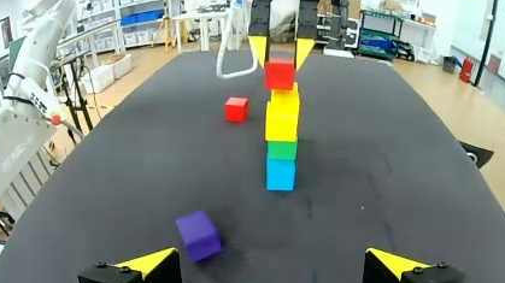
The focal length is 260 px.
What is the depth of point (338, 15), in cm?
213.1
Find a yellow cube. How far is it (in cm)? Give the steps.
Location: (280, 124)
Opposite edges: (267, 121), (298, 123)
Size in the image = sqrt((298 - 267)**2 + (123 - 121)**2) = 31 px
True size ~ 3.0 cm
Distance = focal length * true size / size in the image = 260 * 3.0 / 31 = 25.2 cm
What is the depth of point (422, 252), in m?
0.217
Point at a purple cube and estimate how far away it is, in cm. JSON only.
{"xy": [199, 235], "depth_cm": 19.5}
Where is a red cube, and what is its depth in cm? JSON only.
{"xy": [280, 69], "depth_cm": 25.5}
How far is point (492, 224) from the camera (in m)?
0.238
